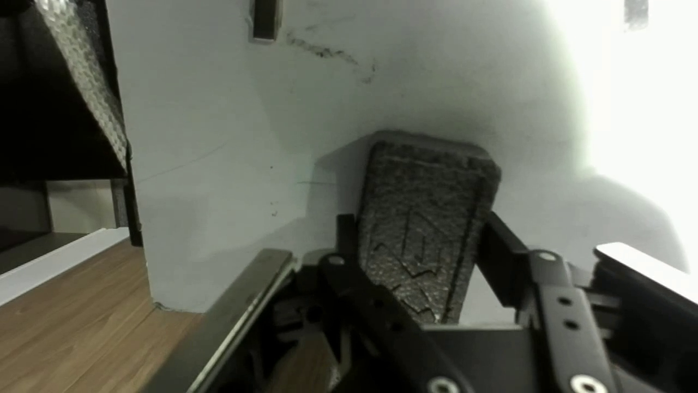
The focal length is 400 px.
1. Ranking pixel 672,74 and pixel 78,328 by distance from the camera, which comes out farther?
pixel 78,328
2. Seen from the camera, which is farther off, pixel 671,311 or pixel 444,183?
pixel 444,183
3. distance pixel 672,74 and pixel 78,328
Report lengths in inches. Number only.
33.2
